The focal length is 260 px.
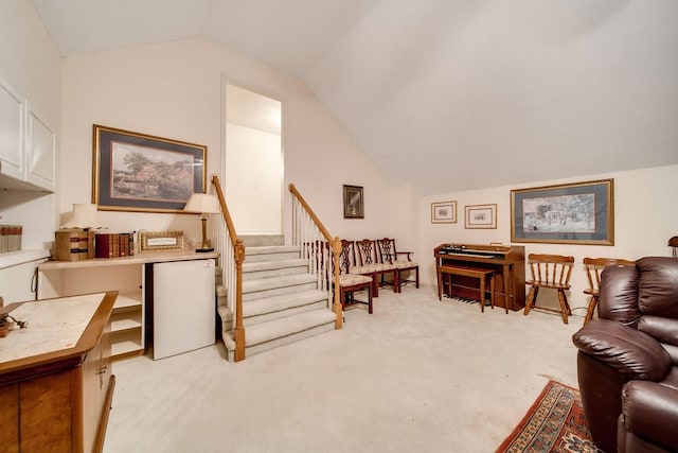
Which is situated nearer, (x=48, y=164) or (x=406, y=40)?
(x=48, y=164)

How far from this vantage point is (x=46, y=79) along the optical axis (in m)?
2.12

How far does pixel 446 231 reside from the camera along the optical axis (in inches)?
193

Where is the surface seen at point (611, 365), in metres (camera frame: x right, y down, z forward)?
(1.33, 0.68, 1.25)

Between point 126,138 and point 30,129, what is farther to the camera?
point 126,138

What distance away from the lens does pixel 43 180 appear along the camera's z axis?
2.00 metres

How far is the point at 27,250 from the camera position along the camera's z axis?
1953mm

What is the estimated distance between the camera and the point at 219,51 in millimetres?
3523

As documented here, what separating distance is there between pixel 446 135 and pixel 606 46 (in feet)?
5.89

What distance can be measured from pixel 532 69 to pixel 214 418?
415cm

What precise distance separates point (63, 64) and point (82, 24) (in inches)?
24.2

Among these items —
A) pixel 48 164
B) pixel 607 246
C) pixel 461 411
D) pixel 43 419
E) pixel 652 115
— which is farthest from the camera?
pixel 607 246

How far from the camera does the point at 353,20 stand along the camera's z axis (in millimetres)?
3193

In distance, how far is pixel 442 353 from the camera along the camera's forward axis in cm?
239

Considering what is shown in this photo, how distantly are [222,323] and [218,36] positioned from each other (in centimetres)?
354

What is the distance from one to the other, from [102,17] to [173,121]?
1.04 m

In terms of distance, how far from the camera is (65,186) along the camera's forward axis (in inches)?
99.3

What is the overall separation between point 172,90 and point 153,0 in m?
0.99

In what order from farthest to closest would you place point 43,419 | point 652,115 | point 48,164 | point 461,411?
point 652,115 > point 48,164 > point 461,411 > point 43,419

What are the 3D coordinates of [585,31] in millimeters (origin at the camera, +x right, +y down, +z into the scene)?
(2192, -1734, 2293)

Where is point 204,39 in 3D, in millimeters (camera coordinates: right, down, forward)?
(-1765, -2456, 3395)

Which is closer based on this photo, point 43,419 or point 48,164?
point 43,419

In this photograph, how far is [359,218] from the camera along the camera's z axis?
509 centimetres
